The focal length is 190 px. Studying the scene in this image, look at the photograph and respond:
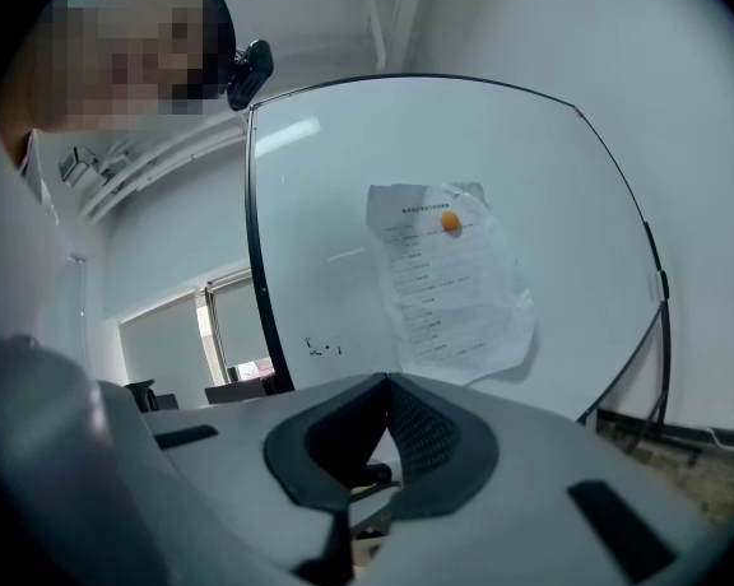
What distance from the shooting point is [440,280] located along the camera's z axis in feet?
0.817

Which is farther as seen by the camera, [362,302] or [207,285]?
[207,285]

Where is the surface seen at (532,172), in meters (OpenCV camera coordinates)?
(0.334, -0.245, 0.268)

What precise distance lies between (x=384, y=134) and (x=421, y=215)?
17.9 centimetres

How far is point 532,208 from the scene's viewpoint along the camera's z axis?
0.259 m

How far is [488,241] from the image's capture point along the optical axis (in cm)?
24.9

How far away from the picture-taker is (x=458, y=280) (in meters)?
0.248

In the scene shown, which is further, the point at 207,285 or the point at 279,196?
the point at 207,285

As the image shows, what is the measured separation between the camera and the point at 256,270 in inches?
10.23

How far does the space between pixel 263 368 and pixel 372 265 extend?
1.478 meters

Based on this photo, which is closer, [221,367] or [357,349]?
[357,349]

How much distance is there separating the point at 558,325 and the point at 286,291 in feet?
1.451

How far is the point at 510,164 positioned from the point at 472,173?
0.107 m

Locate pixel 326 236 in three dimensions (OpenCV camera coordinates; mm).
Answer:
(-57, -79, 261)

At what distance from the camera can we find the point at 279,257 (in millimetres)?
260

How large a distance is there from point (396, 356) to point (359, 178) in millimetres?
265

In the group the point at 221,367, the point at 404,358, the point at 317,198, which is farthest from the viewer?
the point at 221,367

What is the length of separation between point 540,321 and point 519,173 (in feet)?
0.929

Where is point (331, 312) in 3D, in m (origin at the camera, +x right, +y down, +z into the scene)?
(-0.046, 0.026, 0.250)

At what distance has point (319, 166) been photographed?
0.275m

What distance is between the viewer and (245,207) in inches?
10.76

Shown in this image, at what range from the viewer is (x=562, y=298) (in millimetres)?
242

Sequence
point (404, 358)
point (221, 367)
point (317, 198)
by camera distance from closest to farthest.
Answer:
point (404, 358)
point (317, 198)
point (221, 367)
